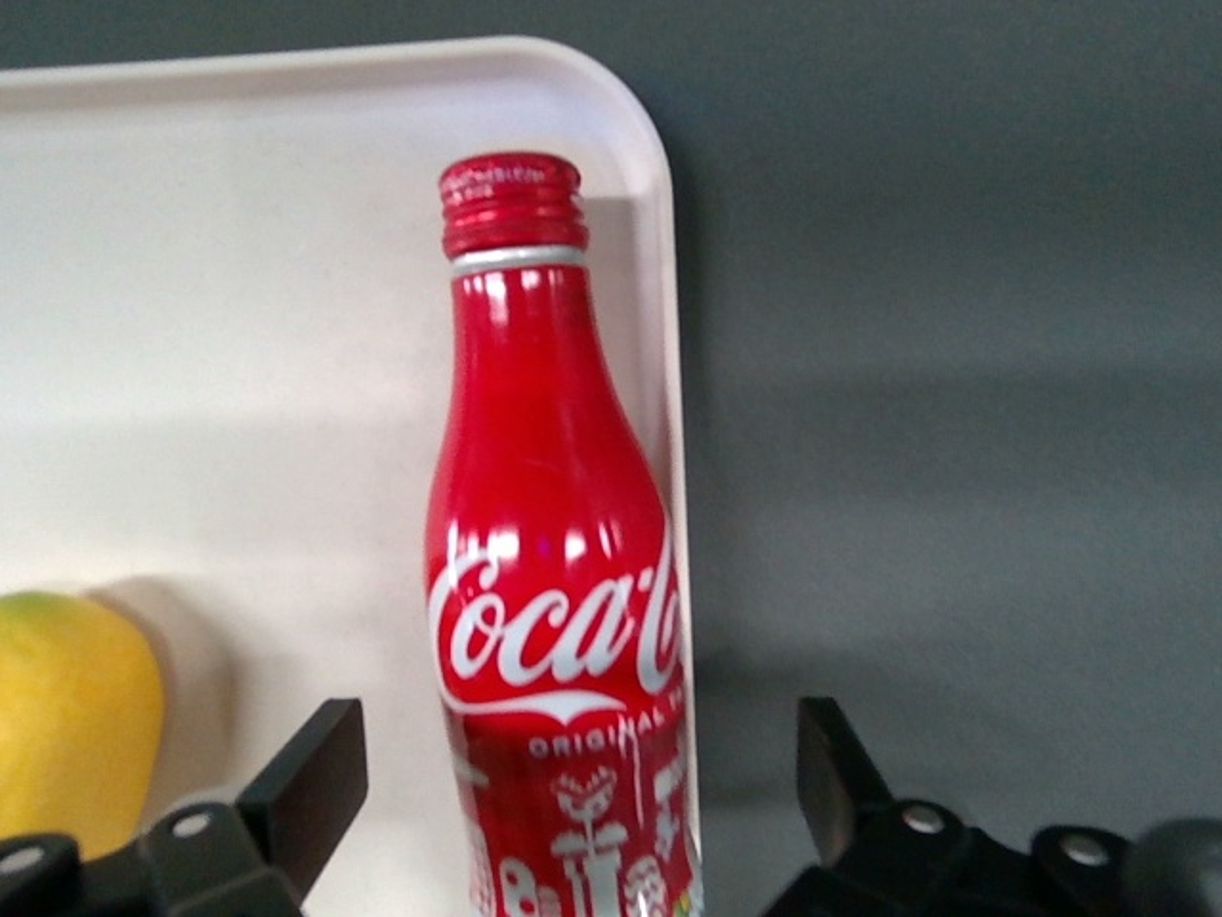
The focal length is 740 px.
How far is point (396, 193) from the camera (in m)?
0.175
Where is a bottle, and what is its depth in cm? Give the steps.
Position in the image: (548, 553)
Opposite edges: (427, 546), (669, 528)
Span in pixels = √((669 − 427)² + (546 − 528)²) = 243 px
True span ≈ 4.8 cm
Distance = focal length × true span / span in pixels = 740 × 4.8 / 243 = 14.6 cm
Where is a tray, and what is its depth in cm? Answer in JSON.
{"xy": [226, 277], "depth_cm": 17.9}
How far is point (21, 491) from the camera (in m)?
0.187
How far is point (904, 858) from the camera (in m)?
0.088
